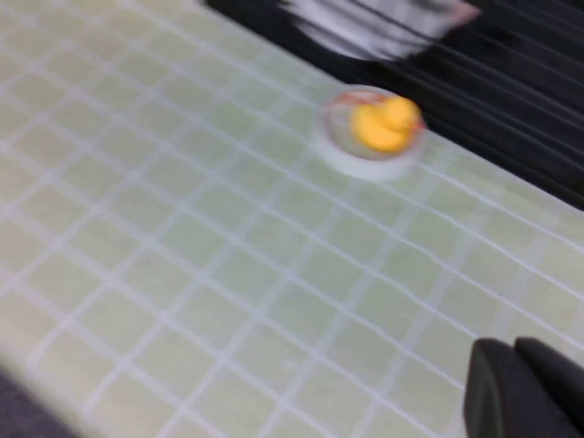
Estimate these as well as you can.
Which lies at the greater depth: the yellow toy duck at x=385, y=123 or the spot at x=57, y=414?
the yellow toy duck at x=385, y=123
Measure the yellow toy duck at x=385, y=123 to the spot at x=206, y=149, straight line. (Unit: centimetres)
15.1 centimetres
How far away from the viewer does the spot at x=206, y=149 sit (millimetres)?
456 millimetres
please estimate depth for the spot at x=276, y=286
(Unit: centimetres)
40.0 centimetres
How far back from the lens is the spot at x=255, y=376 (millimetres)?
363 millimetres
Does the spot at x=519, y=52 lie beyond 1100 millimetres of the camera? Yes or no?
no
